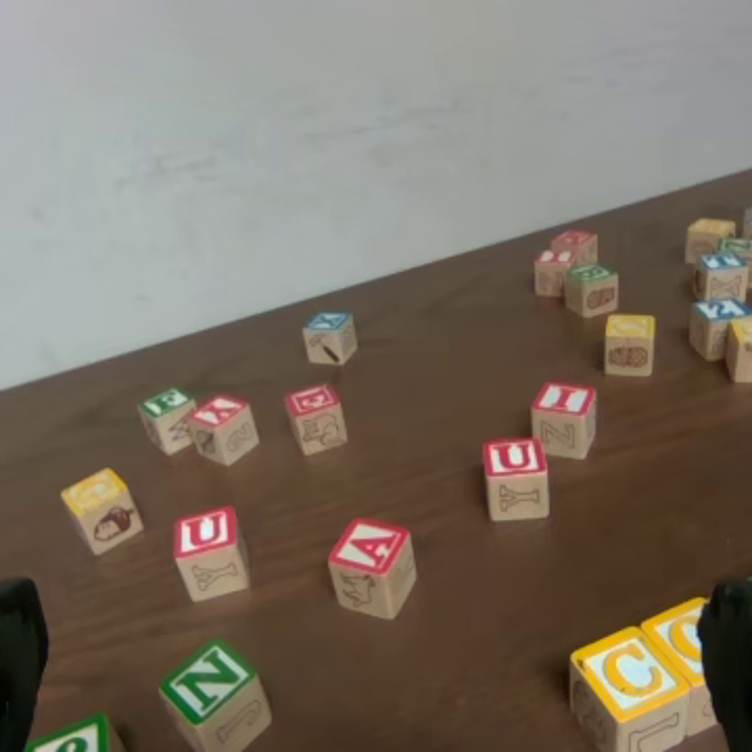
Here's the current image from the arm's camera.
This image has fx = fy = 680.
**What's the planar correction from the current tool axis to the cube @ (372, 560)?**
right by 0.4 cm, down by 13.0 cm

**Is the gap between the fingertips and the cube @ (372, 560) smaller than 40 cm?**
yes

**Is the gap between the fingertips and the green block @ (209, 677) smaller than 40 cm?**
yes

